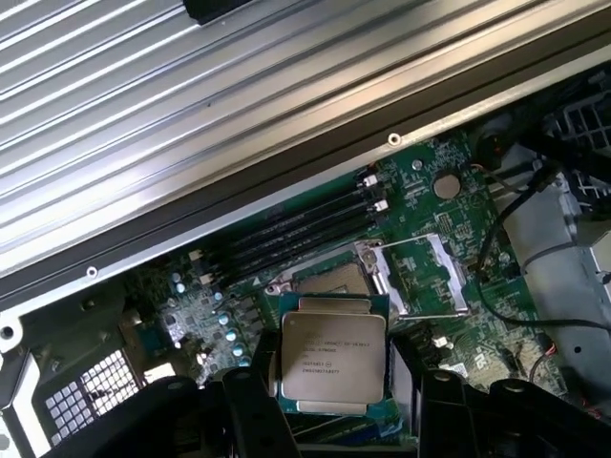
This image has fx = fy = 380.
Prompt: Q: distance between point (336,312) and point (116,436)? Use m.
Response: I get 0.083m.

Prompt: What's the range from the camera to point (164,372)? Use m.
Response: Its depth is about 0.293m.

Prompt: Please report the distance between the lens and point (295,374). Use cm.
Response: 13.8cm from the camera.

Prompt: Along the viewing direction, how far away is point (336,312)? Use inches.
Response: I'd say 5.5in.

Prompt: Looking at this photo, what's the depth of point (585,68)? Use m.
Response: Point (585,68) sits about 0.142m away.

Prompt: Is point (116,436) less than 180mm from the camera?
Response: yes

